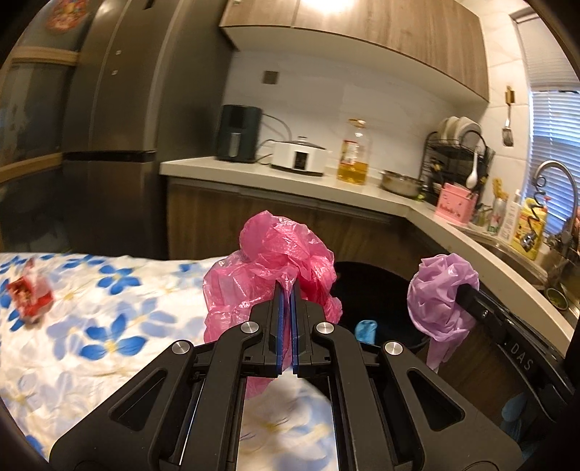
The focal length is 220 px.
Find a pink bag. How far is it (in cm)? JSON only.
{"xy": [278, 249], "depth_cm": 12.8}
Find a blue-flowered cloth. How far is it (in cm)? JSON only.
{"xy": [115, 313], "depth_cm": 24.4}
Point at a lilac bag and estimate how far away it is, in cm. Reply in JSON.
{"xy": [434, 311], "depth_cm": 14.7}
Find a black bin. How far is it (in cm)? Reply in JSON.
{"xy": [371, 293], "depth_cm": 42.2}
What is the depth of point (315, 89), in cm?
112.4
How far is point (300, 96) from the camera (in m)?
1.145
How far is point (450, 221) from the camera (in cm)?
67.4
